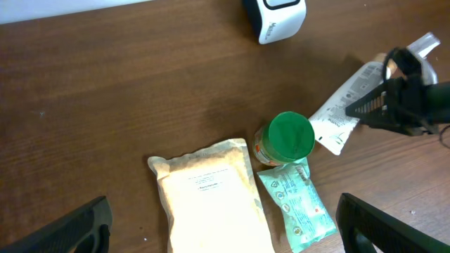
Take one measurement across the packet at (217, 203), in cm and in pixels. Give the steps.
Actual size ≈ 13.3 cm
Endpoints: (167, 215), (258, 194)
Size in the image = √((258 − 167)² + (215 − 194)²) = 93 px
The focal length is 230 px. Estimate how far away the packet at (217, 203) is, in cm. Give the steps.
Depth = focal length × actual size / size in the image = 230 × 13.3 / 93 = 32.9 cm
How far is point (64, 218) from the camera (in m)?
0.07
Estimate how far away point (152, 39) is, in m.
0.40
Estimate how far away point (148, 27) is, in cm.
40.5
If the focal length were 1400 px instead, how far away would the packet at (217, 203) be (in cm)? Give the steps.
Depth = focal length × actual size / size in the image = 1400 × 13.3 / 93 = 200.2 cm
